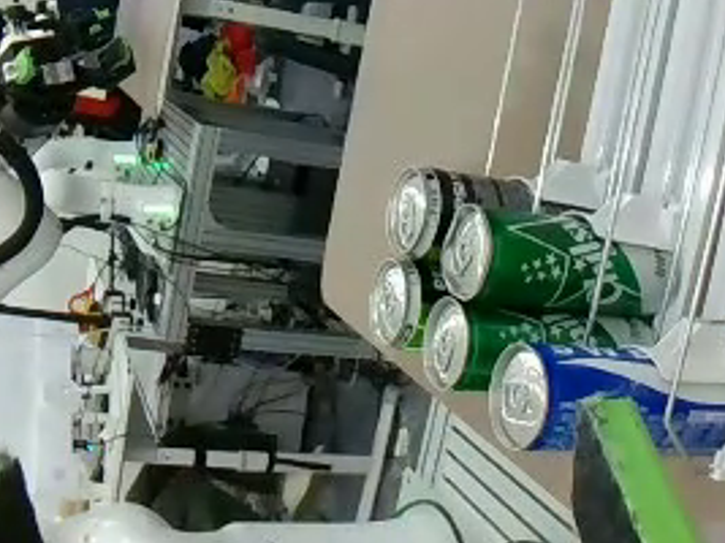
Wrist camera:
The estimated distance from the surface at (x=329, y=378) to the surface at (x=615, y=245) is 2.67 metres.
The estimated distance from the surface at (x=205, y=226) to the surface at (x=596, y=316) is 2.12 metres.
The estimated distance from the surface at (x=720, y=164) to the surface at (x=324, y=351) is 2.41 metres.
